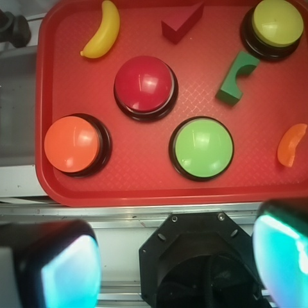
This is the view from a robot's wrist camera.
(1) Ignore everything else; how wide is the slice at pixel [292, 145]?
a: 22 millimetres
b: 48 millimetres
Solution: a
(2) Quick question, how long is the slice at pixel [292, 145]?
a: 30 millimetres
b: 58 millimetres
c: 15 millimetres
Solution: b
(3) What distance separates the slice at pixel [292, 145] from the camera?
a: 598 millimetres
b: 275 millimetres
c: 126 millimetres
Solution: b
